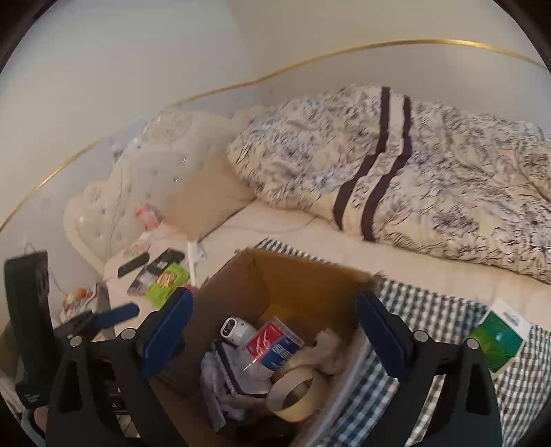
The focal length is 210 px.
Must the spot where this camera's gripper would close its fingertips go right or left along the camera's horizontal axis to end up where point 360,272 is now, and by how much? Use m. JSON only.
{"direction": "right", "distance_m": 0.099}

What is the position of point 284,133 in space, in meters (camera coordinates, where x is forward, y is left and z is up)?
(0.759, -0.035, 0.376)

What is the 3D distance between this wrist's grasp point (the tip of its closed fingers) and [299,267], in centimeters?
16.4

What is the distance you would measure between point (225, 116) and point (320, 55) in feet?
2.517

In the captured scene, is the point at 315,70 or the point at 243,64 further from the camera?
the point at 243,64

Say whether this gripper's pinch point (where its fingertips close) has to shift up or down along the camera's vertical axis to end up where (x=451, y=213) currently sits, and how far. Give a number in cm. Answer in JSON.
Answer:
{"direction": "up", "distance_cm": 7.6}

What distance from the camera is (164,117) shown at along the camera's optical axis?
1008 millimetres

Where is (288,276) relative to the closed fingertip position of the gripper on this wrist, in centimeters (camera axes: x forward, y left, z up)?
(19.2, -1.8, -3.4)

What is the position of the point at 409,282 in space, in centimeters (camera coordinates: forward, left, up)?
(35.0, -26.4, -10.2)

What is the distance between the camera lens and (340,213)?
21.21 inches

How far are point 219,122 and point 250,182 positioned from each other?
703 millimetres

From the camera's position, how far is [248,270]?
0.355 m

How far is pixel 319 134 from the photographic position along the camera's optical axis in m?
0.737

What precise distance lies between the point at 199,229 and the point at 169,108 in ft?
2.906

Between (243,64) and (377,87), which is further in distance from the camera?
(243,64)

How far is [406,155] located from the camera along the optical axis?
1.831 ft

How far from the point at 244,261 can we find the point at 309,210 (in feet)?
1.132

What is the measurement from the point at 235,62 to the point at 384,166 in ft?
4.765

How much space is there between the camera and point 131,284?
1.920ft

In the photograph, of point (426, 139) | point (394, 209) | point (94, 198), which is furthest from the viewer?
point (94, 198)

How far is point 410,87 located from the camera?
730 mm

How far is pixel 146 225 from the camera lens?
0.936m

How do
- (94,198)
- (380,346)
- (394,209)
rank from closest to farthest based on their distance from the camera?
1. (380,346)
2. (394,209)
3. (94,198)

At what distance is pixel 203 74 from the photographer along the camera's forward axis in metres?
1.124

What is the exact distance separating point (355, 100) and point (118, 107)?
125.7cm

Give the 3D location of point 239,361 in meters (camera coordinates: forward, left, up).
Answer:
(0.262, 0.052, -0.188)
